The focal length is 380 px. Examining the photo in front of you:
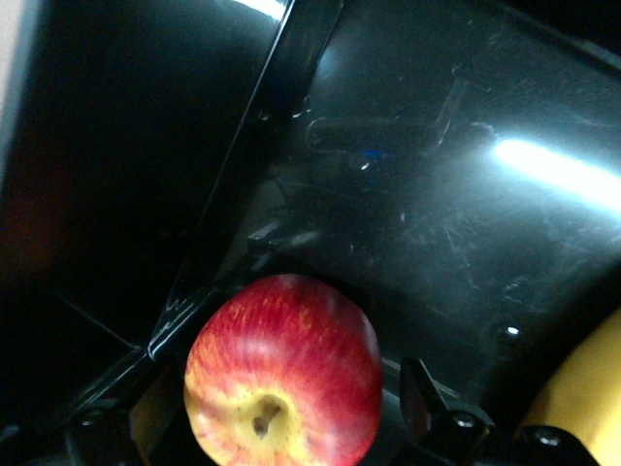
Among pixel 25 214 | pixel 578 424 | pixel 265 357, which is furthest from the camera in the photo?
pixel 578 424

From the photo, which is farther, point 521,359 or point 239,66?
point 521,359

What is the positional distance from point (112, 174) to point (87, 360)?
0.274ft

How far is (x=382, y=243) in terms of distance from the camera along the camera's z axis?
16.7 centimetres

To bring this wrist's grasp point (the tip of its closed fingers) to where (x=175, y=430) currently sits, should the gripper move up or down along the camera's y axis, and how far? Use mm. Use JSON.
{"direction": "down", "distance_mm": 30}

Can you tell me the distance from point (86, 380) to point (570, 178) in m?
0.211

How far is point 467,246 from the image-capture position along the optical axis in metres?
0.161

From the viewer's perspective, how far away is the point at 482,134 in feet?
0.490

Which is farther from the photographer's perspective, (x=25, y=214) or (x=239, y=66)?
(x=239, y=66)

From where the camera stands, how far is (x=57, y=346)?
4.80 inches

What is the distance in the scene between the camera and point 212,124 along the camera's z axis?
0.143m

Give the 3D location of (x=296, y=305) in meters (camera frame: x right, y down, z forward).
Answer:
(-0.006, 0.023, 0.126)

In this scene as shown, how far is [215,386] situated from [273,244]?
7.2 centimetres

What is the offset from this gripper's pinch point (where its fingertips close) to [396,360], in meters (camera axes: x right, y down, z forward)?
(0.050, -0.003, 0.016)

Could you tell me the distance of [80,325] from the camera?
129 millimetres

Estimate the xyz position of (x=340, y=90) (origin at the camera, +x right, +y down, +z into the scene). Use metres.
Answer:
(0.011, -0.060, 0.154)

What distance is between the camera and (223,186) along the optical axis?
17.3 centimetres

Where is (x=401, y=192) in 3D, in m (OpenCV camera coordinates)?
(0.037, -0.019, 0.160)

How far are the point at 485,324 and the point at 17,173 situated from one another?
0.174 m

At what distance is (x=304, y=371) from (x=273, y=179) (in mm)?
87

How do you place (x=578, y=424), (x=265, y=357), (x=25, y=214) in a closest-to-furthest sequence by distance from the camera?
(x=25, y=214) < (x=265, y=357) < (x=578, y=424)

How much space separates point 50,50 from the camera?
0.232ft

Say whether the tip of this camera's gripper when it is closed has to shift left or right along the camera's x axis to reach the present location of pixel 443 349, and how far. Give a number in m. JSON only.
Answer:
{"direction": "right", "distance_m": 0.071}

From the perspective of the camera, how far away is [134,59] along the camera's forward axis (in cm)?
9.0

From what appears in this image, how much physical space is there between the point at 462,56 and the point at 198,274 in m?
0.150

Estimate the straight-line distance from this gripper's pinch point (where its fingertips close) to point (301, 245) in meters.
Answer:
0.060

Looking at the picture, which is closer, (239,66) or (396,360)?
(239,66)
